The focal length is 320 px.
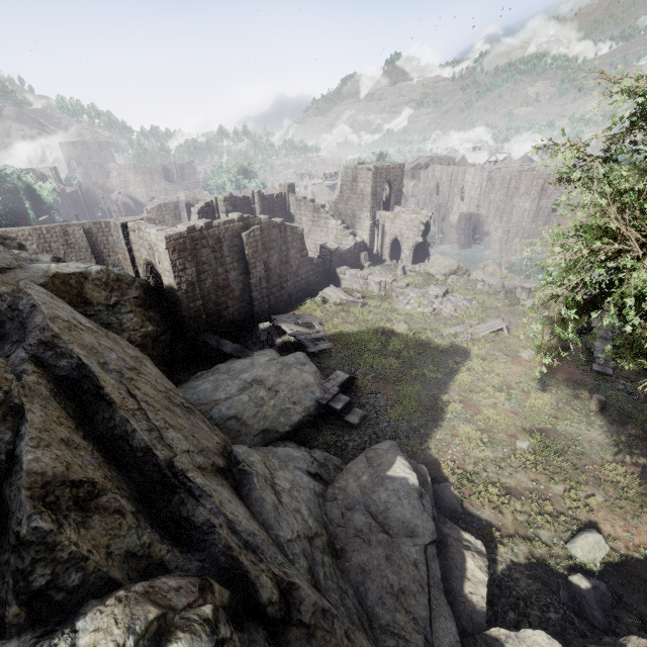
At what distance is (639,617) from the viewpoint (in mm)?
7465

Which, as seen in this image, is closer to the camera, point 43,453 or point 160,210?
point 43,453

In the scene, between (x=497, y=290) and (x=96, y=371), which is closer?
(x=96, y=371)

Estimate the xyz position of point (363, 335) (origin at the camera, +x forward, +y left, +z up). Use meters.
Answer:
(20.23, -2.50, -0.73)

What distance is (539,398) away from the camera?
1426cm

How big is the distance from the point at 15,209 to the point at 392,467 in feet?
212

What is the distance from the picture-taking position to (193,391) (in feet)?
45.8

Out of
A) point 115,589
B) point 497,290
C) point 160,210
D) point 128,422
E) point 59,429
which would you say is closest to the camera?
point 115,589

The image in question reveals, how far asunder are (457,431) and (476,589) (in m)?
6.21

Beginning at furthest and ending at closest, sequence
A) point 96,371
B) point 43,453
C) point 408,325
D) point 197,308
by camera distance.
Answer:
point 408,325, point 197,308, point 96,371, point 43,453

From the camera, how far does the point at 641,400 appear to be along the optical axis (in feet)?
45.1

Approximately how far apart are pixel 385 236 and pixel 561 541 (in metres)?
31.3

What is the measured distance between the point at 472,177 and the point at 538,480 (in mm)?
59088

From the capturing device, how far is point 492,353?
1784cm

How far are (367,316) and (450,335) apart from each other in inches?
222

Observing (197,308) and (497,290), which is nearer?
(197,308)

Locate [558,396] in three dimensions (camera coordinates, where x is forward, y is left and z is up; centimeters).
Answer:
(1435, -1043, -325)

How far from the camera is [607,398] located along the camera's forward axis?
13.9 meters

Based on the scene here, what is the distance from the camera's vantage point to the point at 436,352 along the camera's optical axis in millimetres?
18297

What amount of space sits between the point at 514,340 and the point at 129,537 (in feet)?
66.0

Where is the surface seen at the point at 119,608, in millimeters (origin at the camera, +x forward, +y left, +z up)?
(3395, 2137, -2986)

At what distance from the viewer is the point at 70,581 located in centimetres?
361

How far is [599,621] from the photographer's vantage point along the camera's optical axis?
290 inches
